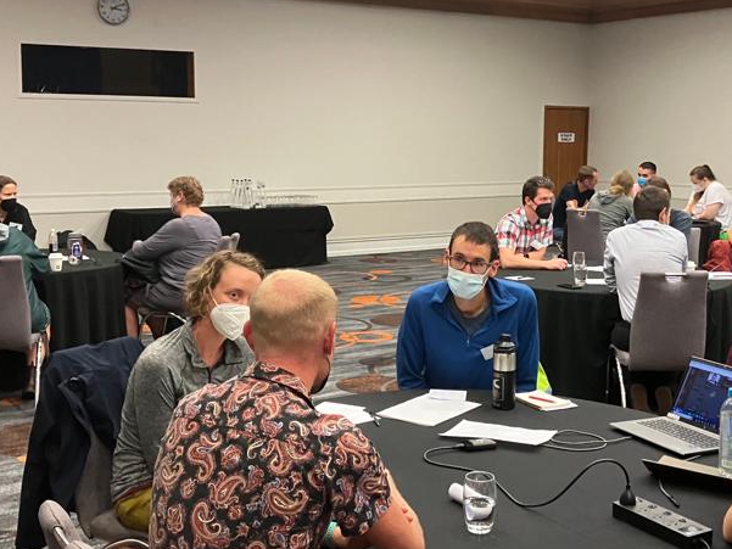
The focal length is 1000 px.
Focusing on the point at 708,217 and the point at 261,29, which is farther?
the point at 261,29

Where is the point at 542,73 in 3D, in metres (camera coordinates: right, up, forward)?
(2.74, 3.11, 15.42)

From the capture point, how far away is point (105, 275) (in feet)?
21.9

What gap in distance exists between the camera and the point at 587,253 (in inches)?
329

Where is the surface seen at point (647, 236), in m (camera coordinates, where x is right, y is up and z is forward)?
(1.55, 0.21, 5.43)

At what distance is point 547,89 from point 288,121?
465 centimetres

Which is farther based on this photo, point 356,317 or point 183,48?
point 183,48

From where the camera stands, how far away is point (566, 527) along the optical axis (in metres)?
2.21

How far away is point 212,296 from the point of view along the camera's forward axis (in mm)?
3061

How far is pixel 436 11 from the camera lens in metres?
14.1

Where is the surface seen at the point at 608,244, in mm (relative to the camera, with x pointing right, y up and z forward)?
(1355, 170, 5535)

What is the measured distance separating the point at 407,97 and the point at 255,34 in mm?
2452

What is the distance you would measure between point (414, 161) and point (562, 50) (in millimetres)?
3346

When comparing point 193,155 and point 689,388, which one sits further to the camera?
point 193,155

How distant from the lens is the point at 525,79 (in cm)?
1524

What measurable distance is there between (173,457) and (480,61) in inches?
532

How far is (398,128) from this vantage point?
14.0 meters

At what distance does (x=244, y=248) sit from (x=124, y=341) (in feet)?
26.9

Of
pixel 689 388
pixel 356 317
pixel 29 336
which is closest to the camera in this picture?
pixel 689 388

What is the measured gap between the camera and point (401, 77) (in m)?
14.0

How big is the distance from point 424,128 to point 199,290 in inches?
452

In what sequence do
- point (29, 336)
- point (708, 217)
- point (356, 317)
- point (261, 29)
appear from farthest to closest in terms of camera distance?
point (261, 29)
point (708, 217)
point (356, 317)
point (29, 336)

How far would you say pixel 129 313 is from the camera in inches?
279
